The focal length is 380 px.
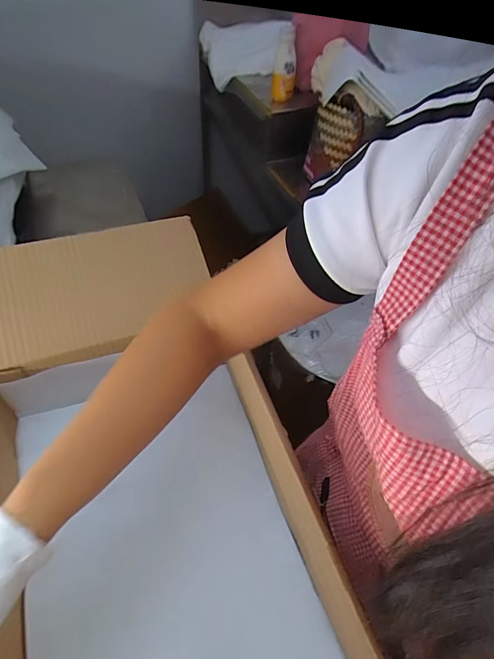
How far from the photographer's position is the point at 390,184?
0.233 metres

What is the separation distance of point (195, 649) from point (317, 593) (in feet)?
0.422

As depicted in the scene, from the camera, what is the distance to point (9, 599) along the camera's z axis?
224mm

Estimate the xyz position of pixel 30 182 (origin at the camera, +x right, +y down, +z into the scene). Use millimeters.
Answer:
(-540, -366, 943)

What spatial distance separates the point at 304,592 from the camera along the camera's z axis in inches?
15.28

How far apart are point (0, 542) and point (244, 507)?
0.271 m

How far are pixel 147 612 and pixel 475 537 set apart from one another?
32.7cm

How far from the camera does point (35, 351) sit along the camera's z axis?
1.365 ft

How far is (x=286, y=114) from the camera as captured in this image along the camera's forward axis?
43.99 inches

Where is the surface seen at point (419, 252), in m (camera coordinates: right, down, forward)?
(0.103, -0.046, 0.225)

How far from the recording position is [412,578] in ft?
0.690

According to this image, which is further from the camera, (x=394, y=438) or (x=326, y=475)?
(x=326, y=475)

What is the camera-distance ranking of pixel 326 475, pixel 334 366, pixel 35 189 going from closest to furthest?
pixel 326 475, pixel 334 366, pixel 35 189

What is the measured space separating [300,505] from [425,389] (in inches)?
9.39

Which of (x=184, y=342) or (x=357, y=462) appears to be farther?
(x=357, y=462)

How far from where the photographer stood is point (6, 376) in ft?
1.358

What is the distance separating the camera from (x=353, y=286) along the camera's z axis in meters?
0.281

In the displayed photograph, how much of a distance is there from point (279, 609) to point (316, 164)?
997 mm

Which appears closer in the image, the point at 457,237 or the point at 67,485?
the point at 457,237

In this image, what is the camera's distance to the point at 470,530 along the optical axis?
0.639 ft

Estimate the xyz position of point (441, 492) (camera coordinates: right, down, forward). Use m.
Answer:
(0.114, 0.095, 0.221)

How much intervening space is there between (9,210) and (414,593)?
2.611 feet

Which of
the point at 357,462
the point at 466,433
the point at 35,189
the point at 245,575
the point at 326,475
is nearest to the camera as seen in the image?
the point at 466,433
